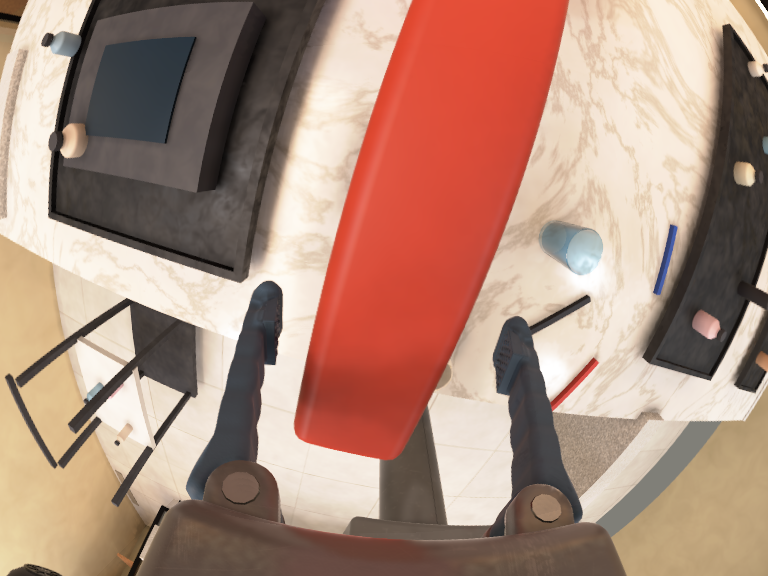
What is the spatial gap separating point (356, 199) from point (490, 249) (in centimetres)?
4.5

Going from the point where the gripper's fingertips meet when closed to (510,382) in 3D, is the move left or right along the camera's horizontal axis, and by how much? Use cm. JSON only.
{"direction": "right", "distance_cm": 5.7}

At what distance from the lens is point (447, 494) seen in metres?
2.005

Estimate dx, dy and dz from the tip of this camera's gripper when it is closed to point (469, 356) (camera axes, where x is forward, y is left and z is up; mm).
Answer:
(389, -156, -109)

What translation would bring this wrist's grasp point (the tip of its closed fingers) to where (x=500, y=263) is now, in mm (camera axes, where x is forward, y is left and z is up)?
(325, -191, 62)

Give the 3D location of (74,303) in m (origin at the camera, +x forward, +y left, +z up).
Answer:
(1.437, 2.199, -0.110)

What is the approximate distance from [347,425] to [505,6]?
165mm

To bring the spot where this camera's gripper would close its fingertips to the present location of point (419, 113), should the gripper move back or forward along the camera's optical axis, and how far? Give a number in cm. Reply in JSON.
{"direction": "back", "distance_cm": 9.6}

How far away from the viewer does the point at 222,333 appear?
21.58 inches

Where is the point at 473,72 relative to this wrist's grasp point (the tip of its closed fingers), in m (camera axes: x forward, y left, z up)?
(-0.101, -0.021, 0.084)

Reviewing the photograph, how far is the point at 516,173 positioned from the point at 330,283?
69 mm

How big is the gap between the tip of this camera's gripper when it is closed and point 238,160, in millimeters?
374

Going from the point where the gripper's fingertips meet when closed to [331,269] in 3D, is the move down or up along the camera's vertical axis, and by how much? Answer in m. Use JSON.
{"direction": "up", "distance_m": 0.026}

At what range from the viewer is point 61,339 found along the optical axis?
1509 millimetres

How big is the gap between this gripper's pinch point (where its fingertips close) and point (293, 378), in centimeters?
156.5

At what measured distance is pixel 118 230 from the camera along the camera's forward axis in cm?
42.6

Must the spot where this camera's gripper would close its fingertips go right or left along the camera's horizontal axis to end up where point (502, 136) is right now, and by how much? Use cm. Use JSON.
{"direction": "right", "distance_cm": 3.0}

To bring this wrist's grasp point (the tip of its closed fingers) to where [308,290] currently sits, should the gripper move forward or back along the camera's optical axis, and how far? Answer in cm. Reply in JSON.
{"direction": "forward", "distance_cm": 34.1}

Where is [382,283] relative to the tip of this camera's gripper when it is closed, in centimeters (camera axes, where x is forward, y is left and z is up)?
(-7.7, 0.6, 2.2)

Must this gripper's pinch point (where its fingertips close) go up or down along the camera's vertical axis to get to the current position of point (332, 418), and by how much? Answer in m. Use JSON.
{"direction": "down", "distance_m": 0.033}
